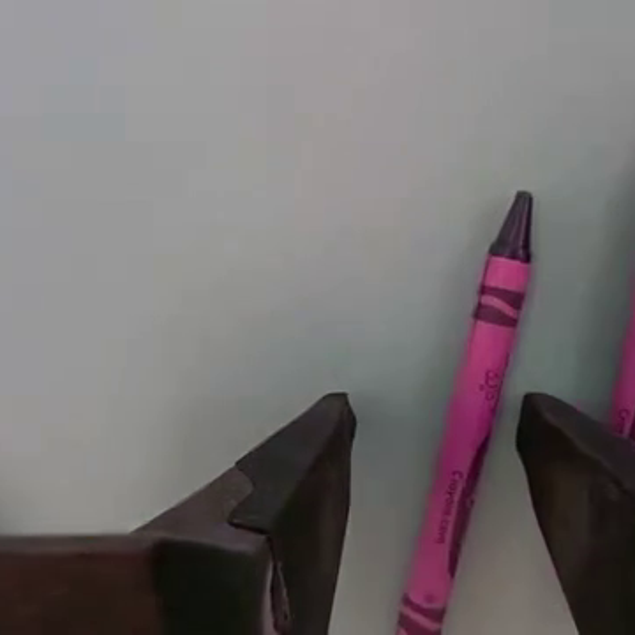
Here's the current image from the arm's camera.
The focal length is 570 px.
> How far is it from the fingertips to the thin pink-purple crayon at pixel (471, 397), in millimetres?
about 14 mm
